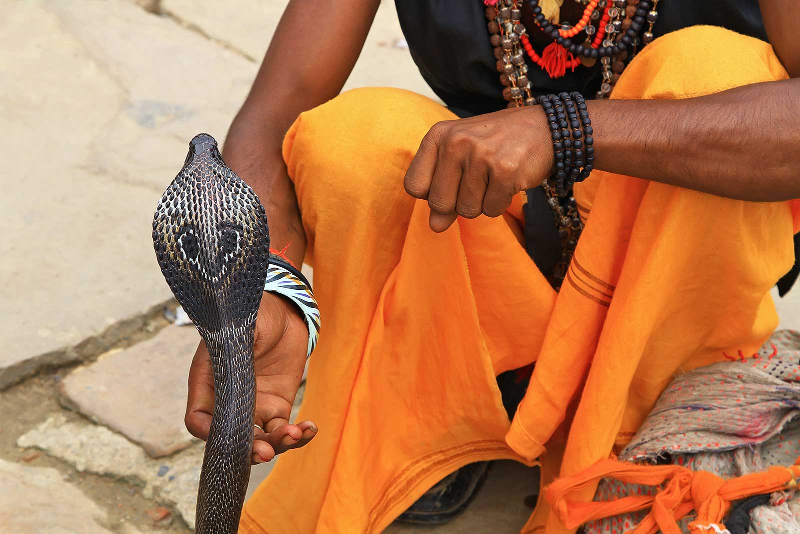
Please work out how wide the black beaded bracelet @ column 568, row 141 is. Answer in mm.
=> 30
Figure out the length of the black beaded bracelet @ column 568, row 141. Answer in mm.
=> 72
How far off is the black beaded bracelet @ column 568, row 141 from whoever took this picture in mm?
=> 1007
